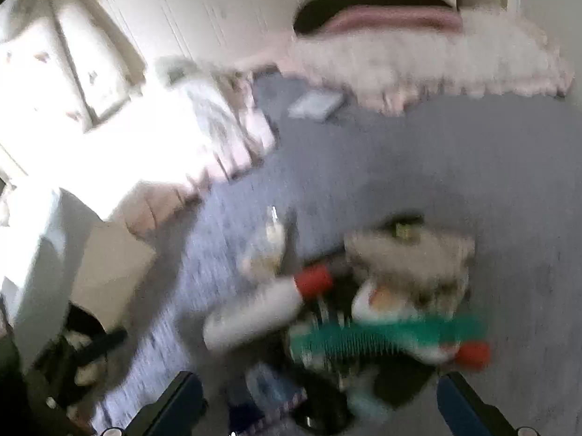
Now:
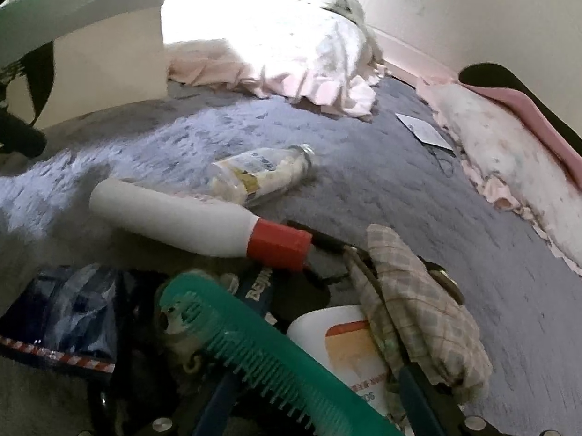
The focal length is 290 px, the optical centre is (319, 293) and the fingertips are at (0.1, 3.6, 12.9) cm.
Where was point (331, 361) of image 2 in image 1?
[381, 313]
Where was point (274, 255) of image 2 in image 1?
[317, 291]
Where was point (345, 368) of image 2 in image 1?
[390, 312]
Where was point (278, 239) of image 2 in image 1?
[312, 282]
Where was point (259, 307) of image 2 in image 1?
[331, 318]
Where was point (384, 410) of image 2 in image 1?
[422, 315]
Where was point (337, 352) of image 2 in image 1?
[381, 307]
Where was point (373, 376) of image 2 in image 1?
[404, 304]
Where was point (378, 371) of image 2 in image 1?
[405, 299]
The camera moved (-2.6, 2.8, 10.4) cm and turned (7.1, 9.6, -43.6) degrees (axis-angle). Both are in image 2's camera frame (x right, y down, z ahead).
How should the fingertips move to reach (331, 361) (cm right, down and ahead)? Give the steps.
Match in image 1: (381, 313)
Lens distortion: small
Without the rotation = (381, 313) rotated by (-7.1, -9.6, 43.6) degrees = (293, 366)
Shift in x = 293 - 331 = -38 px
Pixels from centre = 293 - 319 = -26 px
Depth = (focal length * move right - pixels from centre * move ahead) / shift = (290 * (-2.6) - (-26) * 10.4) / (-38) = (-754 - (-270.4)) / (-38) = -483.6 / (-38) = 12.7 cm
Right of the camera = (x - centre x) * depth / focal length = (331 - 319) * 12.7 / 290 = 0.5 cm
Down from the camera = (y - centre y) * depth / focal length = (361 - 293) * 12.7 / 290 = 3.0 cm
From the fingertips = (right, down, depth) - fingertips = (0.5, 3.0, 12.7) - (0.1, 3.6, 12.9) = (0.4, -0.6, -0.2) cm
Between the fingers? yes
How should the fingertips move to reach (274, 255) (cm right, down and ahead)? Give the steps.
Match in image 1: (317, 291)
Lens distortion: small
Without the rotation = (317, 291) rotated by (-7.1, -9.6, 43.6) degrees = (261, 305)
Shift in y = 305 - 255 = 50 px
Pixels from centre = 305 - 293 = 12 px
Depth = (focal length * move down - pixels from centre * move ahead) / shift = (290 * 2.8 - 12 * 10.4) / 50 = (812 - 124.8) / 50 = 687.2 / 50 = 13.7 cm
Right of the camera = (x - centre x) * depth / focal length = (274 - 319) * 13.7 / 290 = -2.1 cm
Down from the camera = (y - centre y) * depth / focal length = (255 - 293) * 13.7 / 290 = -1.8 cm
From the fingertips = (right, down, depth) - fingertips = (-2.1, -1.8, 13.7) - (0.1, 3.6, 12.9) = (-2.2, -5.4, 0.8) cm
Between the fingers? no
